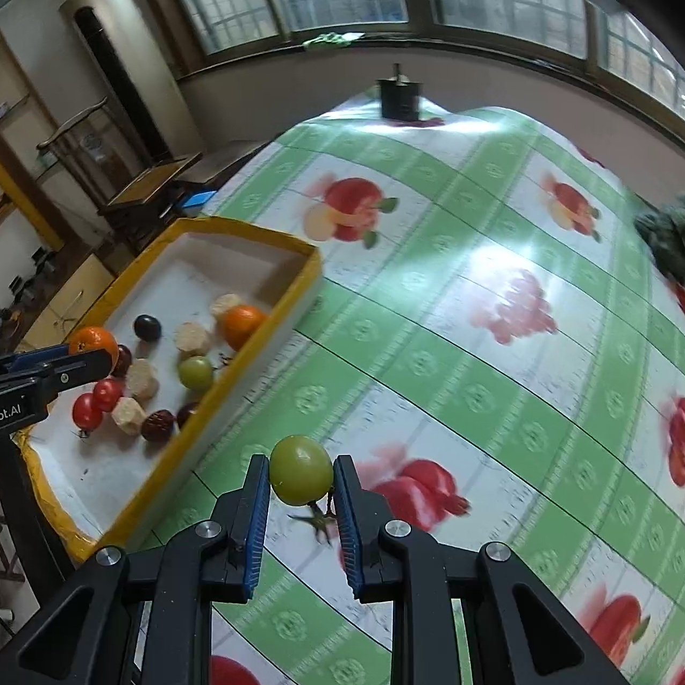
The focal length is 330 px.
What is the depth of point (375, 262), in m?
0.279
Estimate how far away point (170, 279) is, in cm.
32.0
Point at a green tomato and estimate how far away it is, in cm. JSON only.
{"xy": [301, 470], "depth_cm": 10.9}
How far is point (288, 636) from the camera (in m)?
0.163
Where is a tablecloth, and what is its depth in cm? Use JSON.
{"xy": [480, 376], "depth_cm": 21.0}
